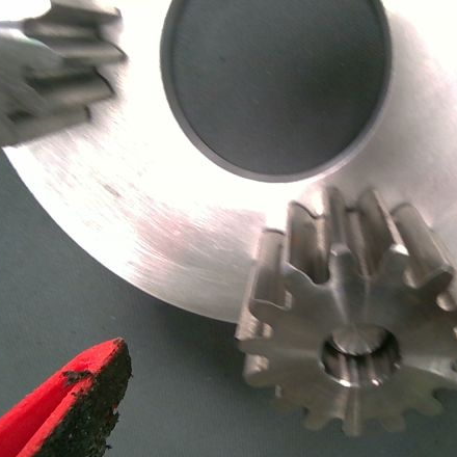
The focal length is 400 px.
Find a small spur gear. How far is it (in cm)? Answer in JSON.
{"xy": [358, 324], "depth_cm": 8.2}
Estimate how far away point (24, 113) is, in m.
0.068
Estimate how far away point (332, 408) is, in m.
0.089
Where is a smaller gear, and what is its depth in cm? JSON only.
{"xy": [26, 80], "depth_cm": 6.4}
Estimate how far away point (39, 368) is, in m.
0.135
